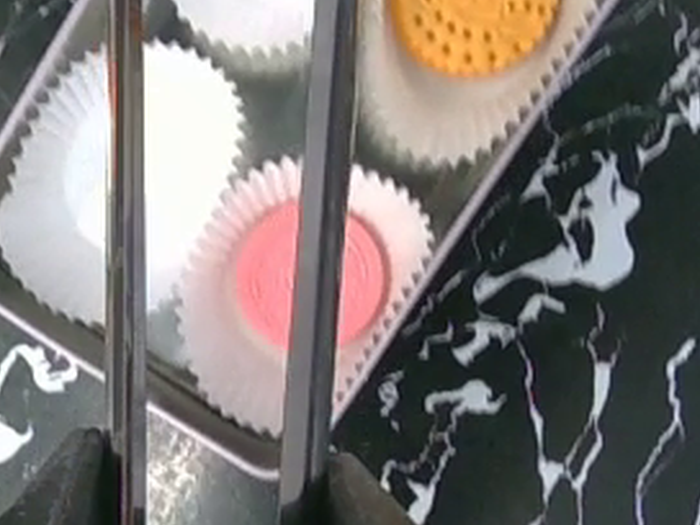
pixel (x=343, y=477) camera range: 12.6 centimeters
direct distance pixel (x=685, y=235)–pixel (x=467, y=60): 8.7 centimeters
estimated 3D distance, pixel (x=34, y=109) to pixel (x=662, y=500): 22.5 centimeters
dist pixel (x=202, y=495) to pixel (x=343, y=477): 20.3 centimeters
